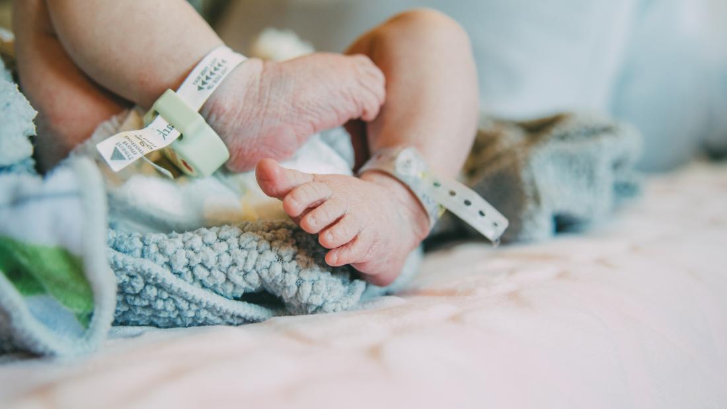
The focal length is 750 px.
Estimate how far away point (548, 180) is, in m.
0.422
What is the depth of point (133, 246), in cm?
28.8
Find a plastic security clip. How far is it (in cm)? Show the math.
Location: (191, 139)
Edge pixels: (160, 96), (213, 172)
Size in pixels = sqrt((213 - 160)^2 + (172 - 96)^2) = 93 px
Actual size: about 3.9 cm
Depth = focal length * actual size / size in pixels = 750 * 3.9 / 93 = 31.5 cm
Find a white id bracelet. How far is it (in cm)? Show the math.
Location: (179, 123)
Edge pixels: (115, 170), (244, 57)
Size in pixels = sqrt((244 - 115)^2 + (170 - 57)^2) = 171 px
Actual size: about 7.3 cm
Depth = focal length * actual size / size in pixels = 750 * 7.3 / 171 = 32.0 cm
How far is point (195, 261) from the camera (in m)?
0.290
